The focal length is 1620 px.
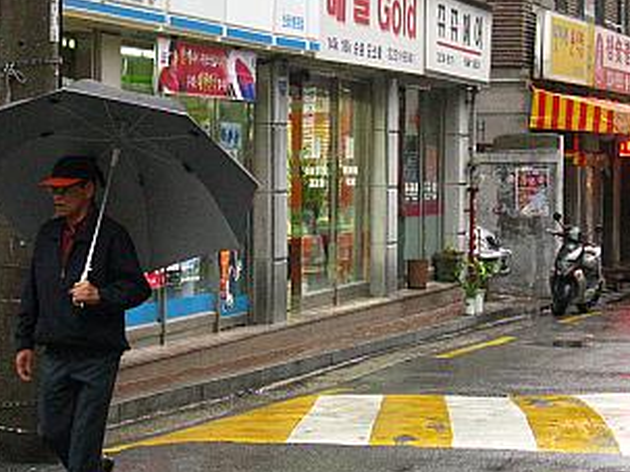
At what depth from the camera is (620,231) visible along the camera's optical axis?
132ft

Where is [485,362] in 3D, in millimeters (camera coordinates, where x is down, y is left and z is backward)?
(1327, -1786, -17044)

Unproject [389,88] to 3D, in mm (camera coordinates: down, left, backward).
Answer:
(-2037, -1033, -22371)

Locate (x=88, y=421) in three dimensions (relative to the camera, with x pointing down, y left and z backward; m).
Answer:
(0.87, 1.06, -7.66)

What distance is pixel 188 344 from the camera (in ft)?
53.5

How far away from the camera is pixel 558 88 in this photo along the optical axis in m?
32.1

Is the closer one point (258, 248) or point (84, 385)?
point (84, 385)

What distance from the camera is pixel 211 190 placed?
26.9 feet

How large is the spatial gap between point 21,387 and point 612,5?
29.7 m

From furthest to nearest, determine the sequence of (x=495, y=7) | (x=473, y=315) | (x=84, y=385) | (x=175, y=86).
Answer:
(x=495, y=7)
(x=473, y=315)
(x=175, y=86)
(x=84, y=385)

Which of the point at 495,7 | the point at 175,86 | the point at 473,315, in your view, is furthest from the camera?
the point at 495,7

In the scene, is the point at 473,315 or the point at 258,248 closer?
the point at 258,248

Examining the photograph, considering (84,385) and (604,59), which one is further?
(604,59)

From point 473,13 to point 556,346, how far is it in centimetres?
752

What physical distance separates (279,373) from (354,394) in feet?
4.66

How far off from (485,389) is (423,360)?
2793mm

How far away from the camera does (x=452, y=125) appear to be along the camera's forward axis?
2522 centimetres

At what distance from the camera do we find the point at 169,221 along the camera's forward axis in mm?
8357

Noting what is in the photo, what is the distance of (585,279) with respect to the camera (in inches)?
976

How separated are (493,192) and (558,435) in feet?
53.8

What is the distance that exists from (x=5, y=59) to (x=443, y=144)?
1593 centimetres

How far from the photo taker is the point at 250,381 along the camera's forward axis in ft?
48.5

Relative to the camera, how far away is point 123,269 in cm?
778
